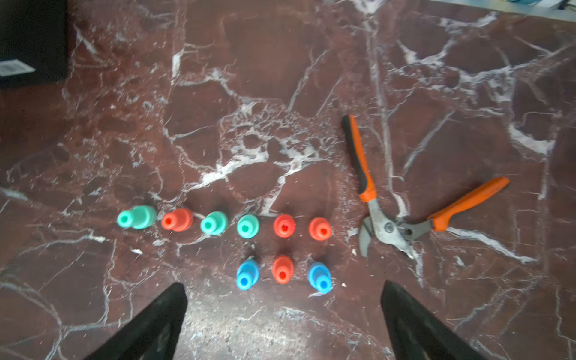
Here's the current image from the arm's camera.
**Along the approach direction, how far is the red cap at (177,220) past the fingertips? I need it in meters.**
roughly 0.120 m

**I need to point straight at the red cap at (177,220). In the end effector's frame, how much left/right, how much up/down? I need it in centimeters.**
12.1 cm left, then 5.5 cm down

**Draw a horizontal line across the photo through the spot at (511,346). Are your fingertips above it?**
yes

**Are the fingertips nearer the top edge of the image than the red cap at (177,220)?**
no

